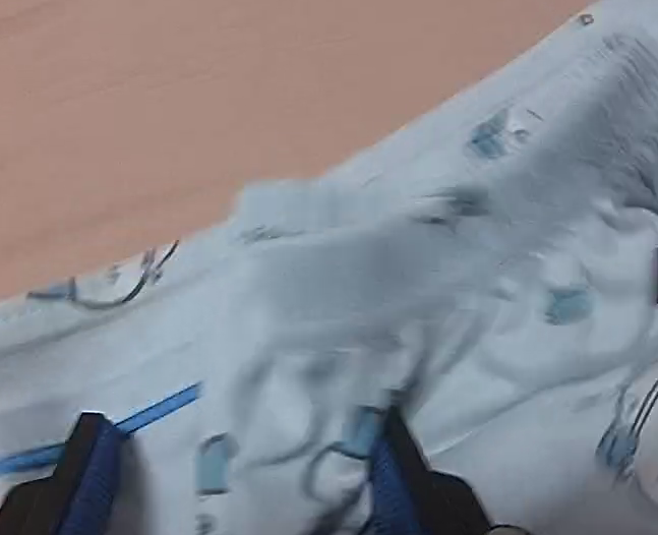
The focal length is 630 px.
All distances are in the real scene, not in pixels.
Operator: Calculate the distance from point 602,207 to point 180,166.
Robot: approximately 0.106 m
Operator: How far from the camera would you say point 451,302 is?
Robot: approximately 0.123 m
Operator: Distance of point 602,207 from the lens?
Robot: approximately 0.136 m
Operator: How much extra depth does point 4,44 have over point 240,454?
Robot: approximately 0.090 m
Operator: Nearer to camera: point 180,166, or point 419,187?
Robot: point 419,187
Operator: Quick one: depth of point 611,351?
Robot: approximately 0.121 m
Operator: Roughly how far is point 4,44 from point 451,302 in the actual scene?
Robot: approximately 0.179 m
